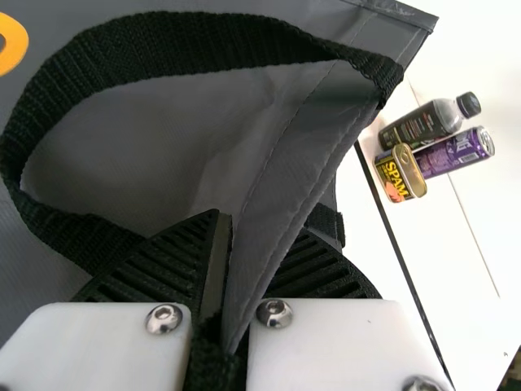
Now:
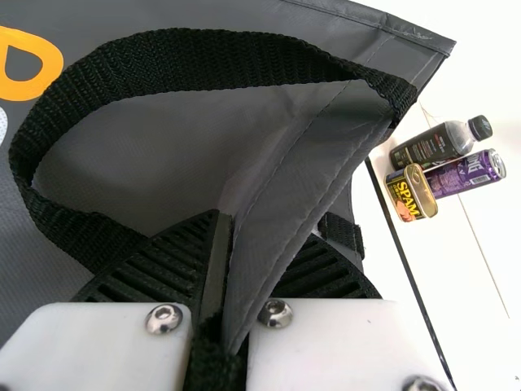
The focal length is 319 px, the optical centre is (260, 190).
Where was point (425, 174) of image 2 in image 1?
[414, 154]
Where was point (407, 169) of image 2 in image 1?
[395, 149]
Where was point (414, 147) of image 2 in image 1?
[403, 126]
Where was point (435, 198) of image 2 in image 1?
[424, 178]
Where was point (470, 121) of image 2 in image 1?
[458, 98]
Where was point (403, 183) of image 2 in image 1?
[391, 164]
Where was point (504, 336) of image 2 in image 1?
[492, 312]
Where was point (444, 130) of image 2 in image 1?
[433, 108]
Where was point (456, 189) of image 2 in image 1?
[445, 168]
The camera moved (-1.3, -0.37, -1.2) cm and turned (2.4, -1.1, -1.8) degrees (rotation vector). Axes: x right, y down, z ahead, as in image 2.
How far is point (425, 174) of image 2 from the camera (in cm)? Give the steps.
Match in image 1: (414, 154)
Lens distortion: small
Without the rotation = (414, 154) rotated by (-2.4, 1.1, 1.8) degrees = (422, 172)
Disparity in x = 422 - 425 = -3 px, too small to triangulate
Depth ~ 60.6 cm
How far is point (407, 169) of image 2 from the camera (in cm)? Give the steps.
Match in image 1: (395, 149)
Lens distortion: small
Without the rotation = (395, 149) rotated by (-2.4, 1.1, 1.8) degrees = (403, 167)
Disparity in x = 403 - 407 = -4 px, too small to triangulate
Depth ~ 55.9 cm
